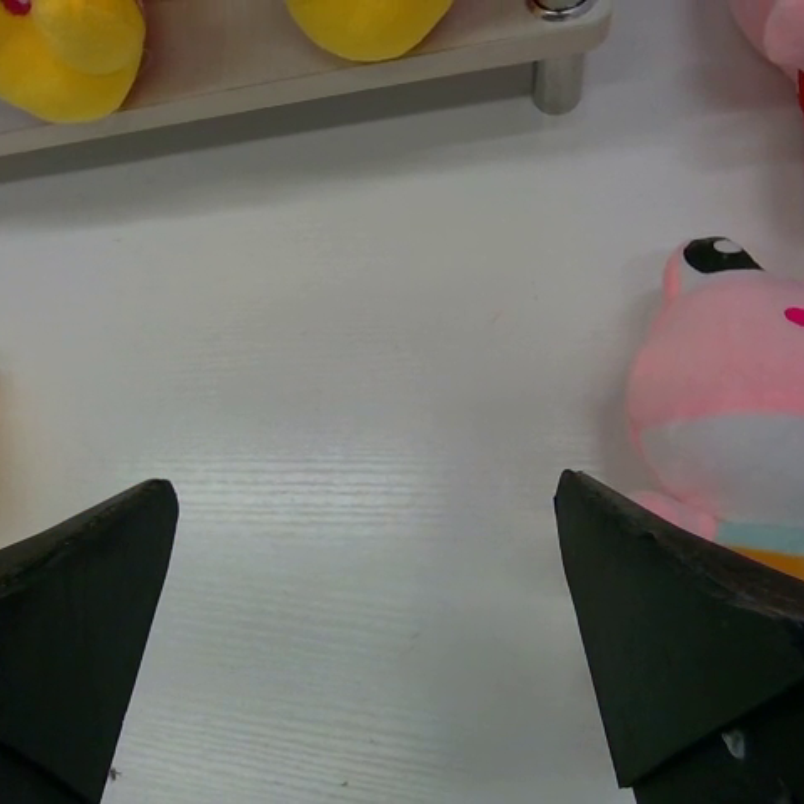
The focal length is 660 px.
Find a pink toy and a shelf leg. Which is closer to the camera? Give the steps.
Pink toy: at (773, 402), depth ≈ 19.8 cm
Shelf leg: at (556, 76), depth ≈ 31.2 cm
Depths: 19.8 < 31.2
Closer to the camera: pink toy
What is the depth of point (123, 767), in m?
0.31
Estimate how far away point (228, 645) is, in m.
0.31
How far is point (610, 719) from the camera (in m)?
0.12
